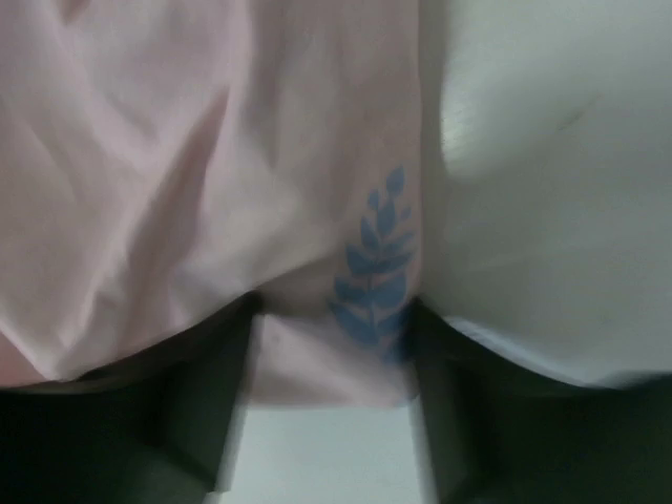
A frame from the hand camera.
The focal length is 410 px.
Query: Which of the two, the spot at [345, 40] or the spot at [38, 56], is further from the camera?
Result: The spot at [38, 56].
Query: Which of the two, the spot at [608, 71] or the spot at [606, 356], is further from the camera?
Result: The spot at [606, 356].
Query: Which of the two, the spot at [193, 351] or the spot at [4, 303], is further from the camera?
Result: The spot at [4, 303].
Query: How far away does the spot at [618, 147] sit from the point where this was shot?
Result: 10.1 cm.
